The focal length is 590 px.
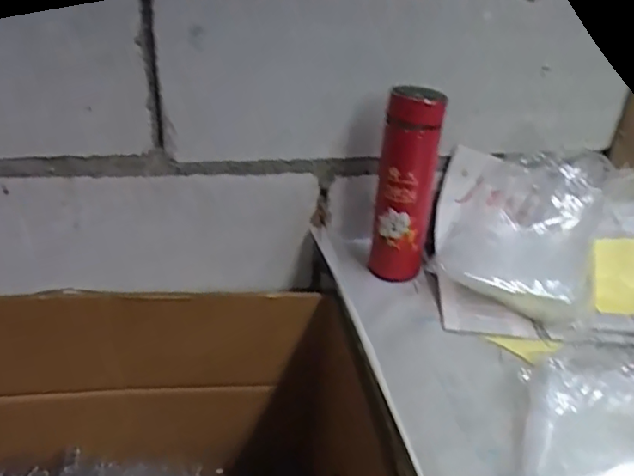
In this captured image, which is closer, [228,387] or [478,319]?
[478,319]

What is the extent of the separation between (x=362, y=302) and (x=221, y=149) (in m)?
0.410

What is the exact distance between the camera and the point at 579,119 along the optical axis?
831mm

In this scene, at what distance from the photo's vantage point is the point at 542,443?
20.27 inches

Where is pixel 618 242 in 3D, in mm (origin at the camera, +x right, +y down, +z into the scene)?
(394, 6, 776)

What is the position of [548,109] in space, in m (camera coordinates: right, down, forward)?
(0.317, -0.176, 0.814)

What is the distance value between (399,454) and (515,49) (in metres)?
0.521

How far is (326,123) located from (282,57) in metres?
0.226

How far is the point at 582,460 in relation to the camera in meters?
0.499

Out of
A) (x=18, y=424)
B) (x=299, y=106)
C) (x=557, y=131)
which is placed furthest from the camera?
(x=299, y=106)

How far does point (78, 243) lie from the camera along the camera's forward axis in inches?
30.52

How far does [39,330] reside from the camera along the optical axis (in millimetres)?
691

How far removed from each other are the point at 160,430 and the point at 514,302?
1.646 feet

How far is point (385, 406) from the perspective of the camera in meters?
0.590

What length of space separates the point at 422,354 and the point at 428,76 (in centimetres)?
36.4

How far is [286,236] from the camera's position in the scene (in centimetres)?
87.4

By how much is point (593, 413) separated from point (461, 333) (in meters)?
0.164

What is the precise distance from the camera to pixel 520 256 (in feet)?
2.500

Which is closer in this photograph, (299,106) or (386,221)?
(386,221)

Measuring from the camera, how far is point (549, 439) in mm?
518

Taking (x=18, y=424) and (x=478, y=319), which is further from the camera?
(x=18, y=424)

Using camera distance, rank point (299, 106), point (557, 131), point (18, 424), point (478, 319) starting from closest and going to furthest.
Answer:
1. point (478, 319)
2. point (18, 424)
3. point (557, 131)
4. point (299, 106)

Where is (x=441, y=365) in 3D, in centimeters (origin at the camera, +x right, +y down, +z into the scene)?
(12.6, 13.0, 60.6)
